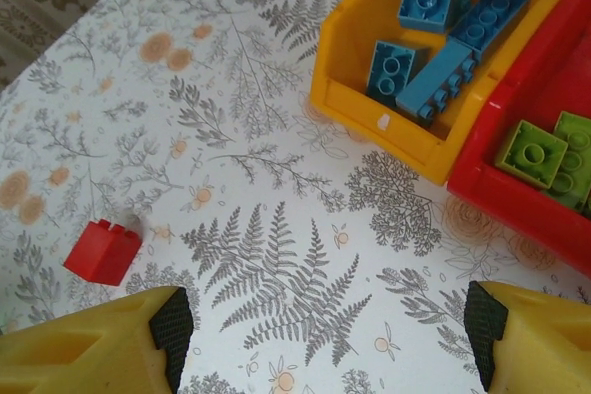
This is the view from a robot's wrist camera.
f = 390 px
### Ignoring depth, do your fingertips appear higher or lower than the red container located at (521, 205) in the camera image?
Lower

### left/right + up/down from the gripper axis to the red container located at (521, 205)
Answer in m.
Right: 0.113 m, then down: 0.049 m

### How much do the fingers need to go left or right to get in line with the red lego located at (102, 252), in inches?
Left: 6.6 in

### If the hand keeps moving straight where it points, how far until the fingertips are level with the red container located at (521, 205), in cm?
Approx. 11.8 cm

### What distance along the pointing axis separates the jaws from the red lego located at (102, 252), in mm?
Approx. 166 mm

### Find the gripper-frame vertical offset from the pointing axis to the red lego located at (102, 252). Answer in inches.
Down: 4.7 in

